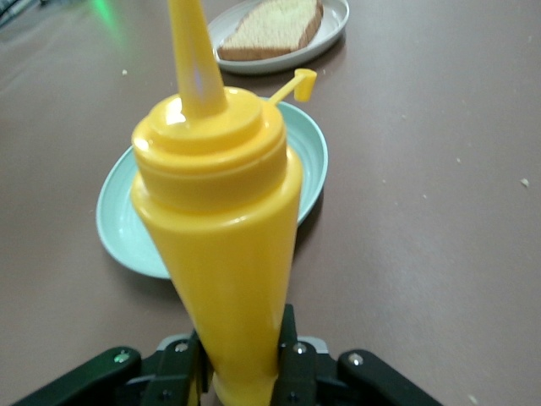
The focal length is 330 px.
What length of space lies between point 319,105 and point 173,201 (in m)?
0.29

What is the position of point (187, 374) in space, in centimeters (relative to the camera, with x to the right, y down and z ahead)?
(-2.6, 5.2, 9.9)

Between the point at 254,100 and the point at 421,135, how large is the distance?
24.7 cm

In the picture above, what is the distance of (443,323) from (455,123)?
0.590 feet

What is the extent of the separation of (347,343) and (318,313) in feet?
0.08

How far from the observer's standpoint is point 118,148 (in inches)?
14.51

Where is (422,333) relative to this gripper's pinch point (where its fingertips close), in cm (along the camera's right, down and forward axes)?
(9.7, 1.5, 2.3)

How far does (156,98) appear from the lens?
419 mm

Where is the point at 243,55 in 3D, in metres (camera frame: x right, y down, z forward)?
(-0.036, -0.186, 0.407)

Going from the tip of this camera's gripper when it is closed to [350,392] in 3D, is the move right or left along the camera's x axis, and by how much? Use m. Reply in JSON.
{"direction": "right", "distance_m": 0.035}

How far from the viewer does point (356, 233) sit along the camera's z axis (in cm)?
23.7

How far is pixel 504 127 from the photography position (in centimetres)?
26.9

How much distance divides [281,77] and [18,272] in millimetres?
331

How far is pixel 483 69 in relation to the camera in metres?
0.32

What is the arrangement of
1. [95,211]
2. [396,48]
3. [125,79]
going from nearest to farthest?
[95,211], [396,48], [125,79]

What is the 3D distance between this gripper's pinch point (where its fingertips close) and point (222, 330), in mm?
63

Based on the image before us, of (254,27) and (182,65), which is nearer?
(182,65)

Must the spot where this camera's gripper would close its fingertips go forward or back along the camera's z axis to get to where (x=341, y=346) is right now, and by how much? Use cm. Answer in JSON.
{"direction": "forward", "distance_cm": 2.8}

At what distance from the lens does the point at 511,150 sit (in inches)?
9.95

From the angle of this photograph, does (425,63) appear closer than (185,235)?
No

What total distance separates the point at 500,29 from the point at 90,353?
0.49 metres

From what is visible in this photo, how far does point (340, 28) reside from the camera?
0.38m

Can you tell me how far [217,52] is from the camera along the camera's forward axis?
41.7cm

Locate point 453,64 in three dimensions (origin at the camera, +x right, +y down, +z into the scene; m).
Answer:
(0.186, -0.144, 0.334)

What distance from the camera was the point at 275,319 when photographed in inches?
4.39

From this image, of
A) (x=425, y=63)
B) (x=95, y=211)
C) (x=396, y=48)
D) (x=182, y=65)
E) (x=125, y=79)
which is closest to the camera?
(x=182, y=65)
